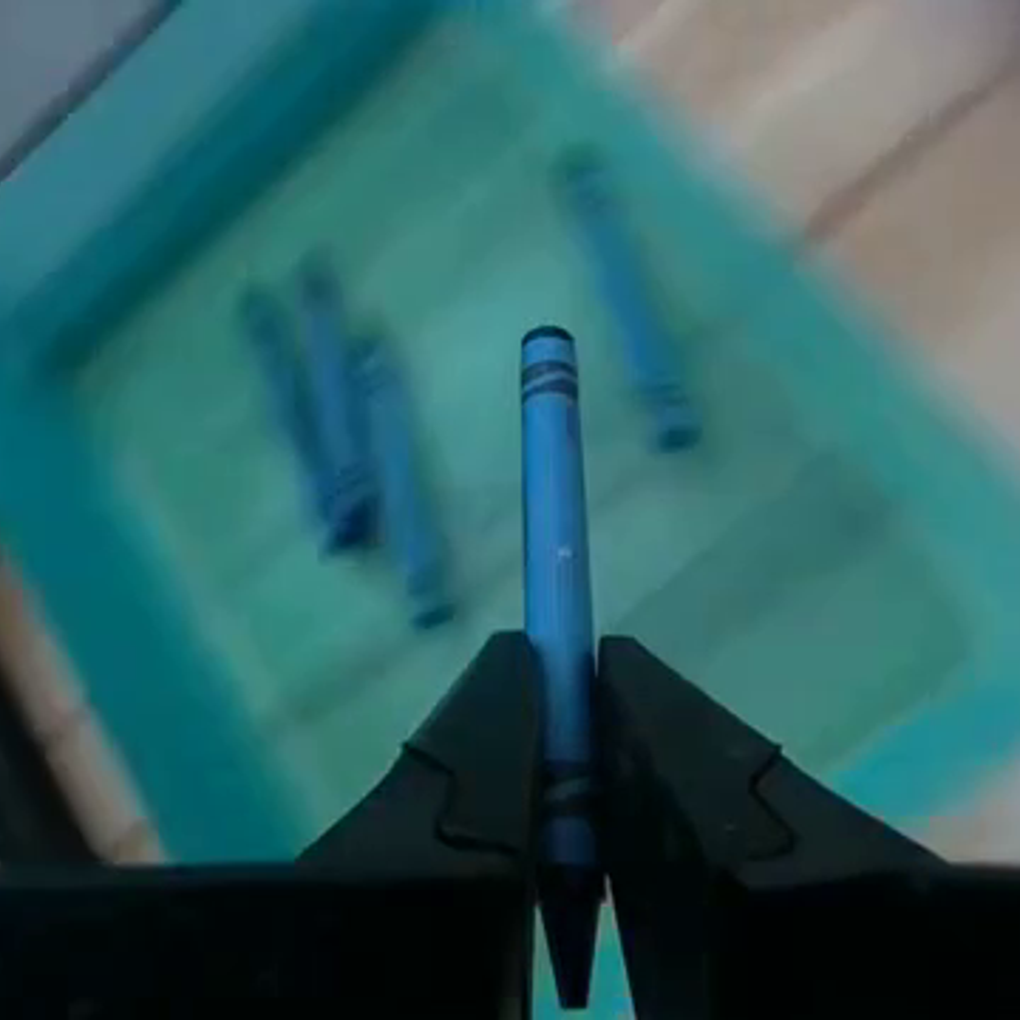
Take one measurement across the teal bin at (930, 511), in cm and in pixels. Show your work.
Actual span ≈ 22.1 cm
Edge pixels: (152, 821), (771, 222)
Apparent span = √((771 - 152)² + (821 - 222)²) = 861 px
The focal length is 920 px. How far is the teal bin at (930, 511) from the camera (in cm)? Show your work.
Distance from the camera = focal length · actual span / apparent span = 920 · 22.1 / 861 = 23.6 cm
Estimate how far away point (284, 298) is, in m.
0.291
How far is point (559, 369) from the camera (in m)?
0.126
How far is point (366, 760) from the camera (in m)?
0.258
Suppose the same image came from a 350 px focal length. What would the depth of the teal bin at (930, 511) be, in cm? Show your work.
Distance from the camera = focal length · actual span / apparent span = 350 · 22.1 / 861 = 9.0 cm
